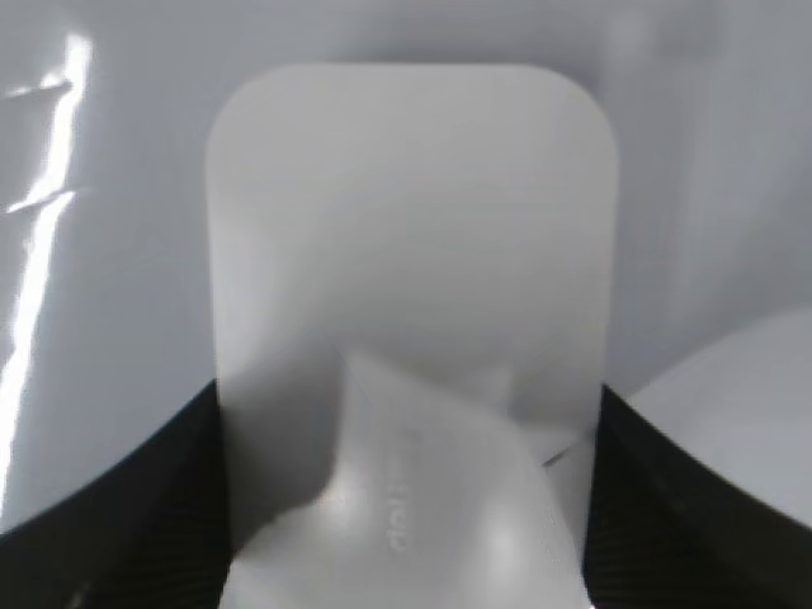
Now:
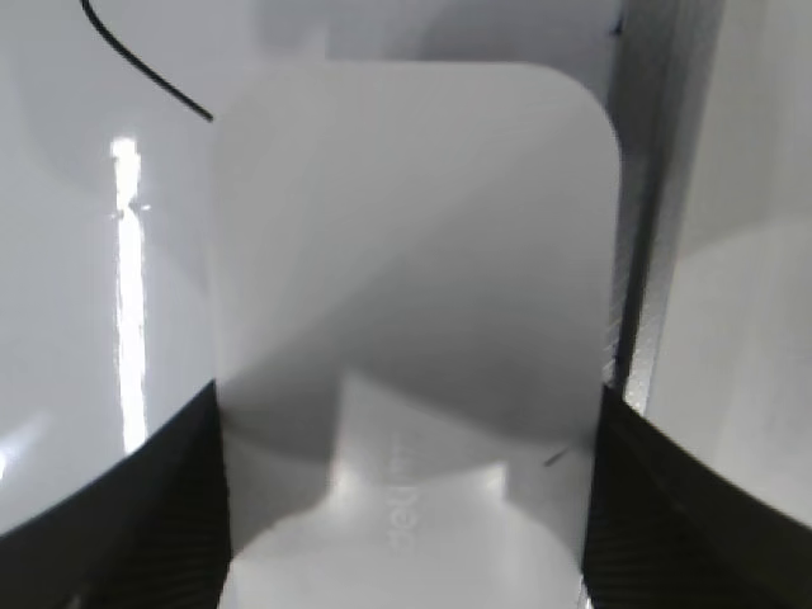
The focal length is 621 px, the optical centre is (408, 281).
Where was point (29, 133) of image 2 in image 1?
out of view
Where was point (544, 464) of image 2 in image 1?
moved
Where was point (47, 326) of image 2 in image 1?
out of view
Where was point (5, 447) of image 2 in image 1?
out of view
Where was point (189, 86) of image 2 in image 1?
out of view
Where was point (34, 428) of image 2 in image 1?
out of view
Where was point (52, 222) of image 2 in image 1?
out of view
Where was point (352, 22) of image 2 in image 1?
out of view
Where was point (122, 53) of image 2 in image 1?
out of view
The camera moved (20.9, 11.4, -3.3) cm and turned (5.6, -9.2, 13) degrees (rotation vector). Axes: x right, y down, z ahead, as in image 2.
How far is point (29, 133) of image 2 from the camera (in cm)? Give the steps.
In image 1: out of view, so can't triangulate
Depth by eye ≈ 15.6 cm
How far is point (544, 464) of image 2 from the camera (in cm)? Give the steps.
In image 1: it moved, so can't triangulate
Depth by eye ≈ 9.9 cm
